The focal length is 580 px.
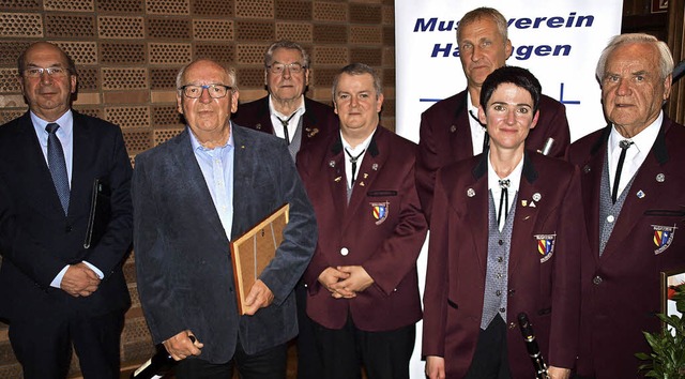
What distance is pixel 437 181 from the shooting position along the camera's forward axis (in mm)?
2367

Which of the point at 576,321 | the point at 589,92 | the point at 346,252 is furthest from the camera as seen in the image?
the point at 589,92

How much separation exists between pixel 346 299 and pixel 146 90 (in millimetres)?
2168

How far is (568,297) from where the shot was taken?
2.18 metres

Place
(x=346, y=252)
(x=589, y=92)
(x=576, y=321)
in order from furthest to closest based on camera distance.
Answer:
(x=589, y=92) → (x=346, y=252) → (x=576, y=321)

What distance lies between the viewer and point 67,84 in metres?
2.85

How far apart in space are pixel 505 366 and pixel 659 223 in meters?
0.83

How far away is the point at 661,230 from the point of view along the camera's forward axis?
2.29 metres

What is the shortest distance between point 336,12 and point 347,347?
273 centimetres

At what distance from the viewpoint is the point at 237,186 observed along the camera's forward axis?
2.37 m

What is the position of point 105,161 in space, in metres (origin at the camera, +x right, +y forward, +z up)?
(-1.17, 2.88, 0.14)

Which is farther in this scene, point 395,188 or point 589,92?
point 589,92

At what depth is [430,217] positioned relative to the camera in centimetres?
253

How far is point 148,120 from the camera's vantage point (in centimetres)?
398

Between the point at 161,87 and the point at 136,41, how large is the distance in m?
0.33

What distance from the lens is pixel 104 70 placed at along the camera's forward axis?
3.78 meters

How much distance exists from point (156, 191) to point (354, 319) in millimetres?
1042

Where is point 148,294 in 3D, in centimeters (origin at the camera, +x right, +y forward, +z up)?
(-78, 234, -42)

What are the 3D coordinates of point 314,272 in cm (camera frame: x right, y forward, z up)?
(-13, 268, -38)

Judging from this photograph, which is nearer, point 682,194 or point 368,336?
point 682,194

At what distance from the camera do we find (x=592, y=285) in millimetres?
2395

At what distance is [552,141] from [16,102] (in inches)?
123

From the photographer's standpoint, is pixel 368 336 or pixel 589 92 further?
pixel 589 92
